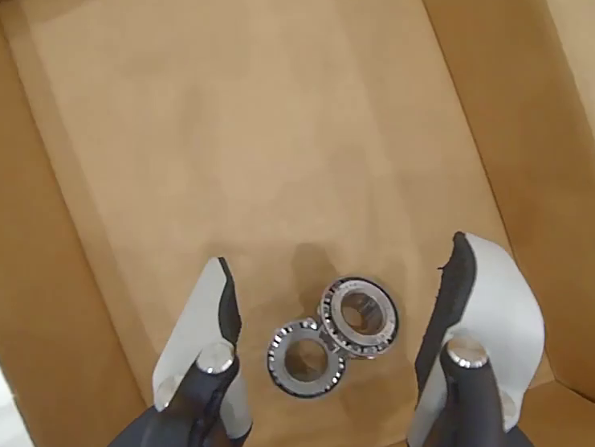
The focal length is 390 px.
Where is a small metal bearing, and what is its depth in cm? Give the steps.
Position in the image: (311, 383)
Endpoints: (279, 329), (325, 392)
Apparent span = √((325 - 279)² + (392 - 329)²) = 78 px
Physical span ≈ 3.5 cm
Depth = focal length · physical span / apparent span = 390 · 3.5 / 78 = 17.5 cm
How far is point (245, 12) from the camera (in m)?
0.176
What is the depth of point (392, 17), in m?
0.175
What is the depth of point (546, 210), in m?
0.146
